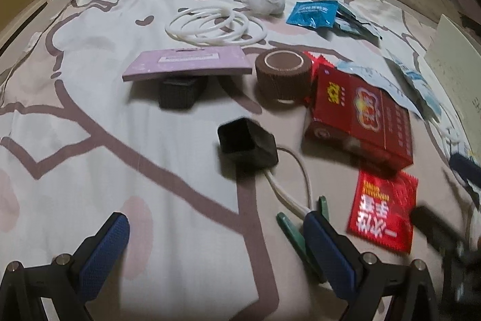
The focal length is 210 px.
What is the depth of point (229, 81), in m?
0.161
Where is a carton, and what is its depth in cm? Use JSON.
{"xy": [361, 122], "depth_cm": 11.0}
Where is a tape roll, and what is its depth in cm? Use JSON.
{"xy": [284, 76], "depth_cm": 12.8}
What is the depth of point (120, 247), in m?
0.094
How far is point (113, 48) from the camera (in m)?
0.189
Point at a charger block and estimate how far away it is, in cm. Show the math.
Location: (247, 143)
Opposite edges: (242, 117), (251, 166)
Apparent size = sqrt((251 - 242)**2 + (166 - 117)**2) = 50 px
Physical size ~ 2.9 cm
Distance = focal length * physical size / apparent size = 210 * 2.9 / 50 = 12.2 cm
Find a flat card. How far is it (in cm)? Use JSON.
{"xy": [187, 63], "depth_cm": 14.3}
